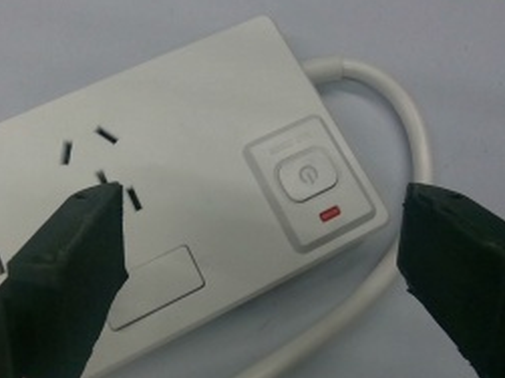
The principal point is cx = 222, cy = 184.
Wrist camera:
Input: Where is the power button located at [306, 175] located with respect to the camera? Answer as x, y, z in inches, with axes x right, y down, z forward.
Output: 1.0, -0.1, 5.3
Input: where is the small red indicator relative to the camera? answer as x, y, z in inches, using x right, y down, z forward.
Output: 1.3, 0.3, 5.2
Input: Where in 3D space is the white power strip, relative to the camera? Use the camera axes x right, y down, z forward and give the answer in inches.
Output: -0.2, -0.7, 5.6
